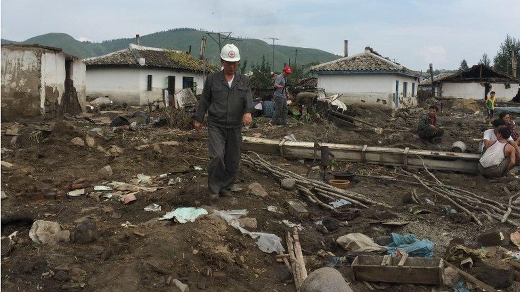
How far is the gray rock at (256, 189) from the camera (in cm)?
591.6
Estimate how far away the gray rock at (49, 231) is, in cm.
406.6
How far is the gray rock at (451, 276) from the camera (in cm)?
381.2
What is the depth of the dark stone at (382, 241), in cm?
482.4
